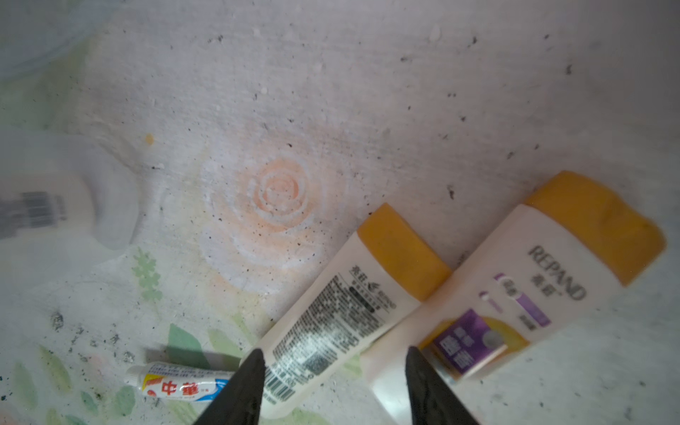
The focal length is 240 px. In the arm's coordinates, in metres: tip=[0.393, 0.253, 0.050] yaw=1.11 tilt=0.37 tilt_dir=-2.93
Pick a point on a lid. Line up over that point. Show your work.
Lid: pixel (402, 253)
Where the gripper would land: (342, 334)
Error right in the picture ≈ 0.024 m
Error up in the picture ≈ 0.037 m
Picture right, in the arm's axes = (cos(yaw), sin(yaw)) = (cos(1.11), sin(1.11)) = (0.445, 0.896)
Picture up, in the arm's axes = (-sin(yaw), cos(yaw)) = (-0.896, 0.445)
Move = error right · picture right + error up · picture up = 0.024 · (0.445, 0.896) + 0.037 · (-0.896, 0.445) = (-0.022, 0.038) m
Goal = tip + move = (0.393, 0.253) + (-0.022, 0.038) = (0.371, 0.291) m
Length of the move = √((-0.022)² + 0.038²) = 0.044 m
Lined up already (within 0.02 m)? 0.044 ≥ 0.02, so no
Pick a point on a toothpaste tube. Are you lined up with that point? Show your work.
Toothpaste tube: pixel (161, 379)
Where the gripper would land: (342, 334)
Error right in the picture ≈ -0.119 m
Error up in the picture ≈ -0.055 m
Picture right, in the arm's axes = (cos(yaw), sin(yaw)) = (cos(1.11), sin(1.11)) = (0.445, 0.896)
Picture up, in the arm's axes = (-sin(yaw), cos(yaw)) = (-0.896, 0.445)
Move = error right · picture right + error up · picture up = -0.119 · (0.445, 0.896) + (-0.055) · (-0.896, 0.445) = (-0.004, -0.131) m
Goal = tip + move = (0.393, 0.253) + (-0.004, -0.131) = (0.389, 0.122) m
Length of the move = √((-0.004)² + (-0.131)²) = 0.131 m
Lined up (within 0.02 m)? 0.131 ≥ 0.02, so no
